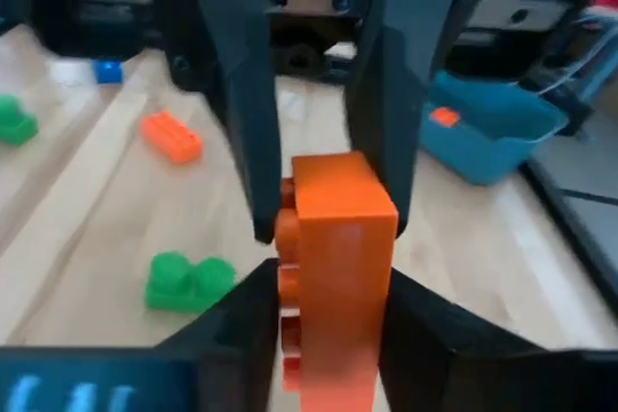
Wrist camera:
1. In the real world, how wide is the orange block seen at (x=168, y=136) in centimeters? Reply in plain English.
I'd estimate 3.6 centimetres.
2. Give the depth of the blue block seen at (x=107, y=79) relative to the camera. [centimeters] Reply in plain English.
Roughly 45.6 centimetres from the viewpoint.
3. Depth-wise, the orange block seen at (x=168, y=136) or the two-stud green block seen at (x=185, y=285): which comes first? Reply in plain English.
The two-stud green block is closest.
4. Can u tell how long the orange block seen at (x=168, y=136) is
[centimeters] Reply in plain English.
About 7.2 centimetres, I think.
